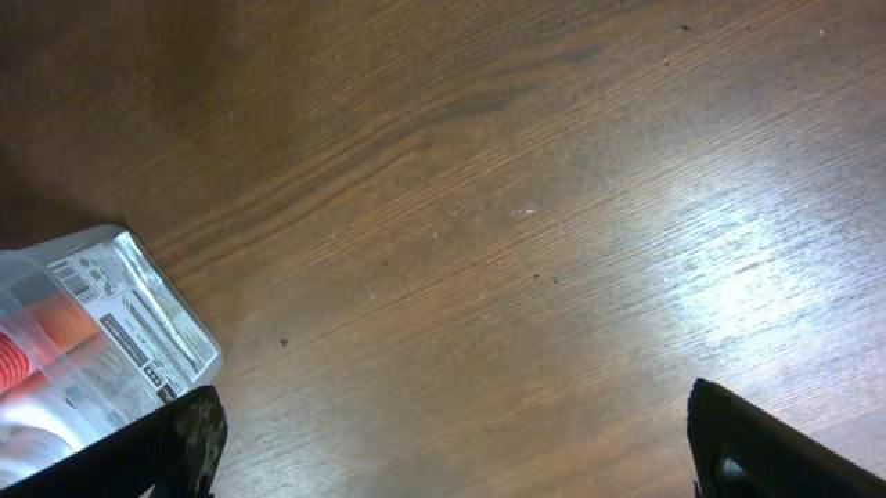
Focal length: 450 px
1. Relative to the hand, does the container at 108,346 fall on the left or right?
left
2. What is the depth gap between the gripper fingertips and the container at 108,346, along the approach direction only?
approximately 10.3cm
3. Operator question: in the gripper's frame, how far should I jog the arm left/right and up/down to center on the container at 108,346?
16.0cm left, then 6.2cm down
